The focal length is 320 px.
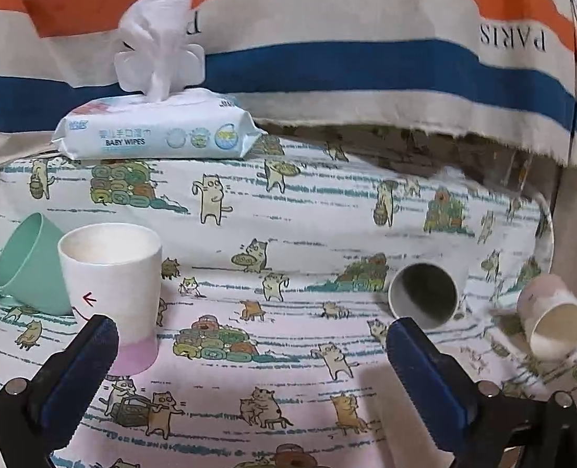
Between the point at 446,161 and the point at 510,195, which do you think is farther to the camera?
the point at 446,161

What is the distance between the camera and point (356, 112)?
14.87 inches

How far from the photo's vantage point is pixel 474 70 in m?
0.326

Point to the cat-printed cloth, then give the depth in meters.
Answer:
(304, 399), 0.228 meters

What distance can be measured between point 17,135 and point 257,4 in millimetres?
321

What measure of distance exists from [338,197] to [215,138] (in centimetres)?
14.6

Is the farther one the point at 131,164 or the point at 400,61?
the point at 400,61

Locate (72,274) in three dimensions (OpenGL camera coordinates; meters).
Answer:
(-0.138, -0.028, -0.172)

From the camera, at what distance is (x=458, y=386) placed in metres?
0.072

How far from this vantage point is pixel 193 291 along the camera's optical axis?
34.0cm

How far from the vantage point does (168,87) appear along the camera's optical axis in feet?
1.005

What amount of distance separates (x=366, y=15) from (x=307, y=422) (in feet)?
1.386

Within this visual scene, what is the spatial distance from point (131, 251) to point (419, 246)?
33.7 centimetres

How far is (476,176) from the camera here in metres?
0.491

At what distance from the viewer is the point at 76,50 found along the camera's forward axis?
281 millimetres

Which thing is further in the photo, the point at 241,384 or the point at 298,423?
the point at 241,384

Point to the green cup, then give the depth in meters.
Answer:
(30, 263), 0.215 meters

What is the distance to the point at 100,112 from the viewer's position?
263mm

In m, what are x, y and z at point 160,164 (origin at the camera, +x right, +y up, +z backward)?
(-0.129, 0.071, -0.303)
